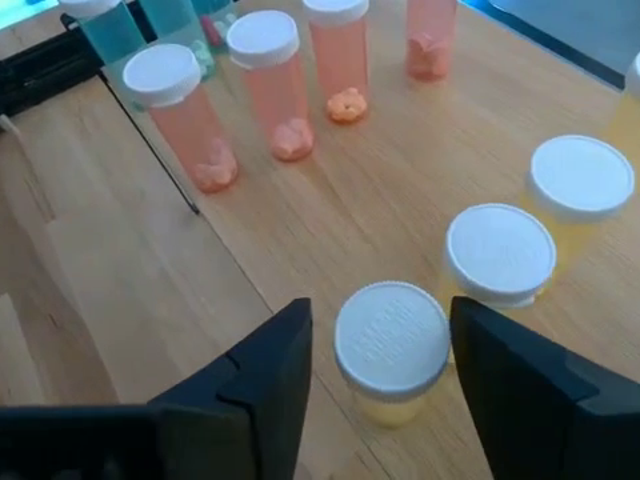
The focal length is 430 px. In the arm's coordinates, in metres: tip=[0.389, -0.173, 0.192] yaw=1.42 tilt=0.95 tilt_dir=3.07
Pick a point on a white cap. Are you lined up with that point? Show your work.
White cap: at (394, 340)
Going straight down, the gripper lands at: (388, 313)
Gap right in the image ≈ 0.000 m
Gap up in the image ≈ -0.009 m
Image right, in the arm's axes = (cos(yaw), sin(yaw)) = (cos(1.42), sin(1.42)) = (0.150, 0.989)
Image up, in the arm's axes = (-sin(yaw), cos(yaw)) = (-0.989, 0.150)
Move = gap right · image right + gap up · image up = 0.000 · (0.150, 0.989) + (-0.009) · (-0.989, 0.150) = (0.009, -0.001) m
Goal = tip + move = (0.389, -0.173) + (0.009, -0.001) = (0.398, -0.174) m
Length of the move = √(0.009² + (-0.001)²) = 0.009 m
Lined up (within 0.02 m)? 0.009 < 0.02, so yes
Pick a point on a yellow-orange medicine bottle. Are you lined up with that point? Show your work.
Yellow-orange medicine bottle: at (500, 254)
Going straight down, the gripper lands at: (388, 313)
Gap right in the image ≈ 0.027 m
Gap up in the image ≈ 0.009 m
Image right, in the arm's axes = (cos(yaw), sin(yaw)) = (cos(1.42), sin(1.42)) = (0.150, 0.989)
Image up, in the arm's axes = (-sin(yaw), cos(yaw)) = (-0.989, 0.150)
Move = gap right · image right + gap up · image up = 0.027 · (0.150, 0.989) + 0.009 · (-0.989, 0.150) = (-0.005, 0.028) m
Goal = tip + move = (0.389, -0.173) + (-0.005, 0.028) = (0.384, -0.145) m
Length of the move = √((-0.005)² + 0.028²) = 0.028 m
Lined up (within 0.02 m)? 0.028 ≥ 0.02, so no
